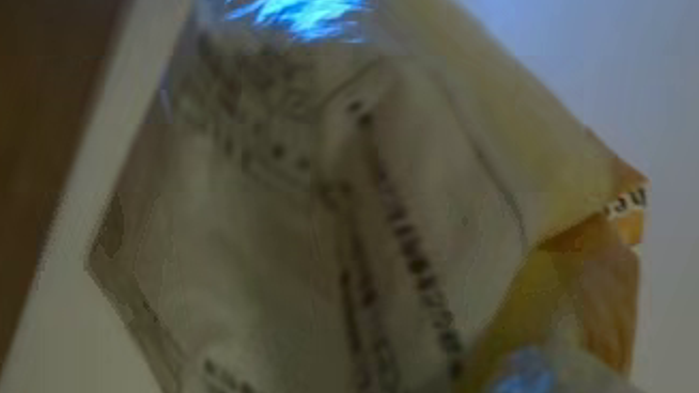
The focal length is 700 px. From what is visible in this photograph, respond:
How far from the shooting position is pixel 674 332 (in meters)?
0.27

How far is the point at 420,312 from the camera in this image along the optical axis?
0.08m

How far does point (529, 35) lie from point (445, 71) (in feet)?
0.57

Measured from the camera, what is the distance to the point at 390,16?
0.11m

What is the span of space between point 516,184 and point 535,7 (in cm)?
18.6

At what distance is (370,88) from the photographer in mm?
98

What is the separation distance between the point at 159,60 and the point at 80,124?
51 mm

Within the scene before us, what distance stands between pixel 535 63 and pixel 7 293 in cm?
28.7

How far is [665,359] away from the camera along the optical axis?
10.72 inches

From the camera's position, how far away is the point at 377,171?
9.3 centimetres

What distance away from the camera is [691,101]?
24.2cm

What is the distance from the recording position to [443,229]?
88mm

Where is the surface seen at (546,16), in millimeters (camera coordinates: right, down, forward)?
(75, -69, 255)

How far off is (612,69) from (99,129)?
23.9 centimetres

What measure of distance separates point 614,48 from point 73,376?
32.5cm

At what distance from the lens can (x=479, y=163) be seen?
0.09 m

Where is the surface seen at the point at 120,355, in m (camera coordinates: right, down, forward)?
(-0.116, 0.082, 0.381)

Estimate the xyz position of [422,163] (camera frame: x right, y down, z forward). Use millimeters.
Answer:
(10, -4, 92)
